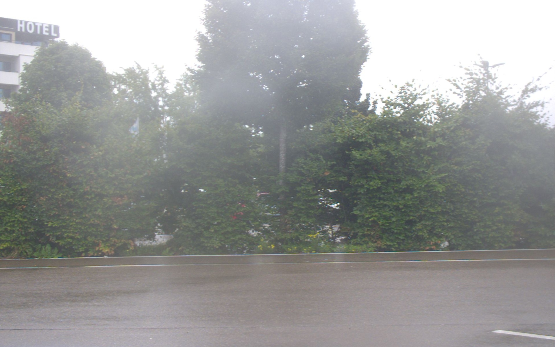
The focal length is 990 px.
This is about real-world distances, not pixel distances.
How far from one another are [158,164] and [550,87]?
24.4 feet

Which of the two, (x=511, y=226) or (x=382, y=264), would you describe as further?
(x=511, y=226)

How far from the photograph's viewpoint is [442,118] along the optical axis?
19.0 meters

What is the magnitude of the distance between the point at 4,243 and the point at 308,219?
5385 millimetres

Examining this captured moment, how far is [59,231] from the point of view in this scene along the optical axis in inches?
689

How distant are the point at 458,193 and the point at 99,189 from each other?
20.7ft

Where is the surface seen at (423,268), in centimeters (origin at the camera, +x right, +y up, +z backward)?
(214, -141, -1429)

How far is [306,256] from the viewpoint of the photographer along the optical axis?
17537 millimetres

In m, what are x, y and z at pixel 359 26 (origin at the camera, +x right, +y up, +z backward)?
(1.48, 2.52, -17.49)

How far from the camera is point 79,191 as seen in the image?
17.5m

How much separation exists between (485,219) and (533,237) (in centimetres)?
91

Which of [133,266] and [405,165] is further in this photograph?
[405,165]

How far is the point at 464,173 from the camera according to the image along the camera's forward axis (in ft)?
56.8

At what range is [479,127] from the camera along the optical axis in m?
18.2

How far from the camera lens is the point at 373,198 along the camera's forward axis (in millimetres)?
17413

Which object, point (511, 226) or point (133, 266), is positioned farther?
point (511, 226)

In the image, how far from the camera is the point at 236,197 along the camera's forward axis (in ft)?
57.2

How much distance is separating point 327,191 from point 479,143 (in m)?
2.94

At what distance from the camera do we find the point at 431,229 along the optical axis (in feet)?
56.8

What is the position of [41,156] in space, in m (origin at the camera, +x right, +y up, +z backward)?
(-4.16, 0.23, -17.57)

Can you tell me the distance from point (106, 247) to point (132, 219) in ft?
2.18
